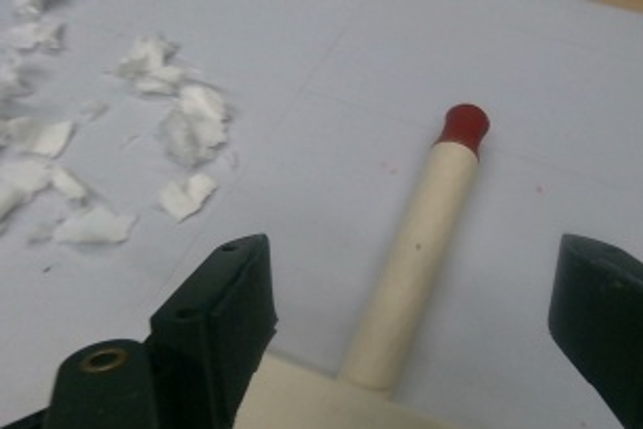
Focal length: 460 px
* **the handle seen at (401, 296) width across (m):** 0.02
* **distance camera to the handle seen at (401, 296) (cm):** 18
